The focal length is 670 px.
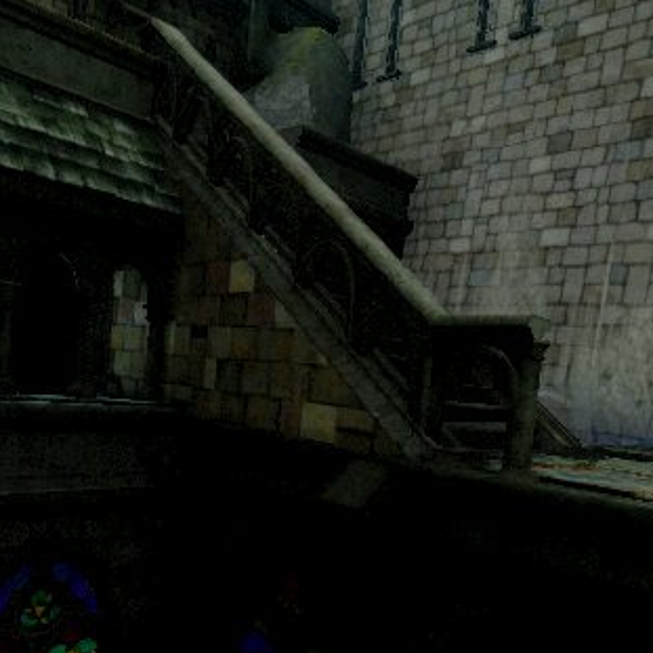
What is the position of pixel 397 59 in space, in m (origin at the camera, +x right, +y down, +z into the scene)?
(1.53, -5.48, 15.16)

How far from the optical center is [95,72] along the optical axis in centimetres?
936

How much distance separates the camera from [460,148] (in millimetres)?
13407

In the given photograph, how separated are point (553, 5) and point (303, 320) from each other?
892 centimetres

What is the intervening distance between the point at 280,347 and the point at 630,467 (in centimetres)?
402

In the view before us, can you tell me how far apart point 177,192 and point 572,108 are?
6.99m

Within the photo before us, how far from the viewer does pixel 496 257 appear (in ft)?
40.0

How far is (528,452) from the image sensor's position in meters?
5.25

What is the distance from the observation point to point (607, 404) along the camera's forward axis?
10.1m

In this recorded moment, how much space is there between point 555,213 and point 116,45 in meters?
7.16

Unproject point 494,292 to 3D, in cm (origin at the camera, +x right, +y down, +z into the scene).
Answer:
(298, -50, 1204)

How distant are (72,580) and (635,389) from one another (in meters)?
12.6

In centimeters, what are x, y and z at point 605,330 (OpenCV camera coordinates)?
(433, 14, 1045)

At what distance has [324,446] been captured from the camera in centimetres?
656

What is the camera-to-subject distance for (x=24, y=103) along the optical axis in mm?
8202

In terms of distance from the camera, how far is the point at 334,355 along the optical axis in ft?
22.1

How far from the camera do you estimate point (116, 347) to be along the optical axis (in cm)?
979
